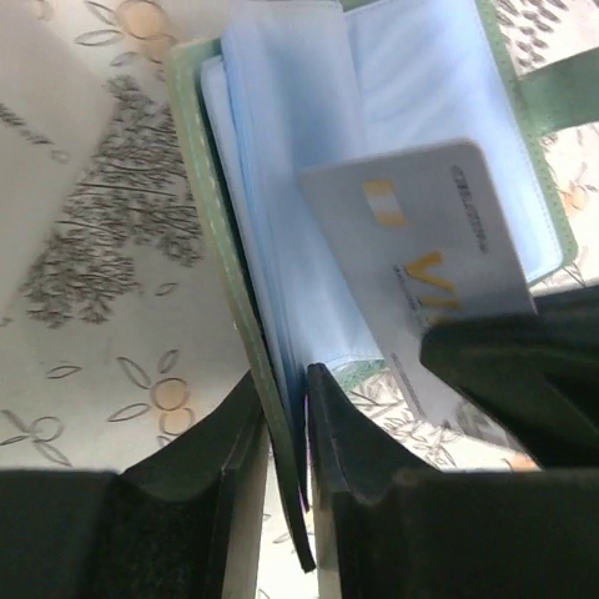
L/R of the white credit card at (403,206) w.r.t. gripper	right
